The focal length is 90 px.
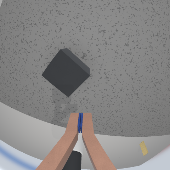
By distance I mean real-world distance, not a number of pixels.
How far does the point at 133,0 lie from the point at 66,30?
0.161 m

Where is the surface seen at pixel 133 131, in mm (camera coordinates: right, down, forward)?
(178, 175, 284)

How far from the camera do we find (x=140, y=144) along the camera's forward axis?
1.890 m

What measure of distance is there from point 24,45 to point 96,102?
0.748 feet

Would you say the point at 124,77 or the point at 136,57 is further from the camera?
the point at 124,77

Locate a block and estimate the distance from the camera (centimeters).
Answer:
(66, 71), 15.2 centimeters

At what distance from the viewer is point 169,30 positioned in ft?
0.450

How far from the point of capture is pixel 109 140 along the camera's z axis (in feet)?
5.880

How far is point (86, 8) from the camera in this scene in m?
0.141

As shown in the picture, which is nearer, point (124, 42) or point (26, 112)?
point (124, 42)

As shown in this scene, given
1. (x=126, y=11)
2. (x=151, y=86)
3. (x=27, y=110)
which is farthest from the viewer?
(x=27, y=110)

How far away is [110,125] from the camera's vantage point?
0.873ft

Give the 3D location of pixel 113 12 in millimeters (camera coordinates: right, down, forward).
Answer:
(55, -145, 141)

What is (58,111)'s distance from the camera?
24.9 centimetres

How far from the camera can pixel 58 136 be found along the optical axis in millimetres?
1796

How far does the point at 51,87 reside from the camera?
21.8 cm

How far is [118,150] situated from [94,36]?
284.2 centimetres

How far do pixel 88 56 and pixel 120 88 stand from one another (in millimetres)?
106
